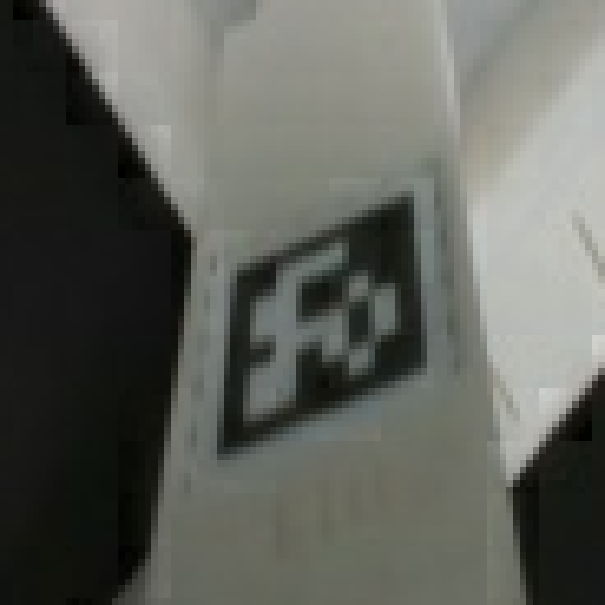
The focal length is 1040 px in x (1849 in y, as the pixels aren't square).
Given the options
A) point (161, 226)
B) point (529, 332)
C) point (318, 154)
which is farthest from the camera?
point (161, 226)

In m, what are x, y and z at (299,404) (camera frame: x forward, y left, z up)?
(0.098, 0.000, -0.005)

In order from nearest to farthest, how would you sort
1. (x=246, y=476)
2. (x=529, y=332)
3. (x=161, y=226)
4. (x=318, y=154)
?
1. (x=246, y=476)
2. (x=318, y=154)
3. (x=529, y=332)
4. (x=161, y=226)

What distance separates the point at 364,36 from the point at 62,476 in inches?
4.05

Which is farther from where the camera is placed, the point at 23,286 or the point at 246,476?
the point at 23,286

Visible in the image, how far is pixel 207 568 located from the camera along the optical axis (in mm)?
90

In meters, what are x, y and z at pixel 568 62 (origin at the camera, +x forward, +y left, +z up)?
(0.158, -0.041, 0.021)

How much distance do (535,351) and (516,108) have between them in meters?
0.023

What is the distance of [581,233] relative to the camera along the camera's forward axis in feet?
0.531

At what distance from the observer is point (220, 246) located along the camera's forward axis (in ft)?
0.388

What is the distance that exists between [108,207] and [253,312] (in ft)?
0.304

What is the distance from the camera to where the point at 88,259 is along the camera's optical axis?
0.199m

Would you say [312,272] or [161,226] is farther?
[161,226]

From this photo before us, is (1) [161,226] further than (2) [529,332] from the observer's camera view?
Yes

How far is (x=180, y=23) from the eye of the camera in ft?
0.569

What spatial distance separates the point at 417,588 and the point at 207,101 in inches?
3.74

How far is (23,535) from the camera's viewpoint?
218mm

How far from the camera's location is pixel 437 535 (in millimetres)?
84

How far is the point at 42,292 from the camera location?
20.2 centimetres

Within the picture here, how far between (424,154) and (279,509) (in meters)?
0.035

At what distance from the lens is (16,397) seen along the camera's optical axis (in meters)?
0.208

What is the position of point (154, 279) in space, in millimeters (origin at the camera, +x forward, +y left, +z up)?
(200, 28, 3)

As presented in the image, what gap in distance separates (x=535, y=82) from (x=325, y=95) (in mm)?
46
